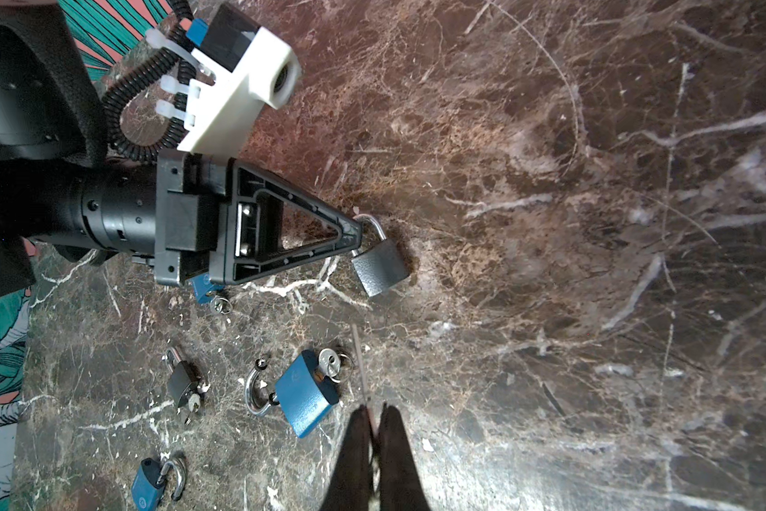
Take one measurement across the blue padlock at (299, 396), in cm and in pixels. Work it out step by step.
Actual span: about 4.4 cm
Edge pixels: (281, 407), (329, 378)
Apparent span = sqrt((329 - 281)^2 + (407 - 378)^2) = 56 px
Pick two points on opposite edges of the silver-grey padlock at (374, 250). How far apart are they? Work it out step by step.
Actual span: about 3.2 cm
Edge pixels: (352, 262), (394, 241)
Apparent span = sqrt((394 - 352)^2 + (262 - 241)^2) = 47 px
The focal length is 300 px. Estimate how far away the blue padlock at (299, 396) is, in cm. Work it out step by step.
Depth = focal length * actual span / apparent span = 300 * 4.4 / 56 = 23.6 cm
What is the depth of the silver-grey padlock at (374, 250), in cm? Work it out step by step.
Depth = focal length * actual span / apparent span = 300 * 3.2 / 47 = 20.4 cm
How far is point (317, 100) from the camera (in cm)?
26.5
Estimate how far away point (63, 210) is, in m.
0.167
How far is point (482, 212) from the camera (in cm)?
18.8
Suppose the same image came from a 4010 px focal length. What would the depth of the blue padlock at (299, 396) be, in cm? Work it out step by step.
Depth = focal length * actual span / apparent span = 4010 * 4.4 / 56 = 315.1 cm
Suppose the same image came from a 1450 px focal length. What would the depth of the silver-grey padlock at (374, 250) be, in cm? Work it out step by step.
Depth = focal length * actual span / apparent span = 1450 * 3.2 / 47 = 98.7 cm
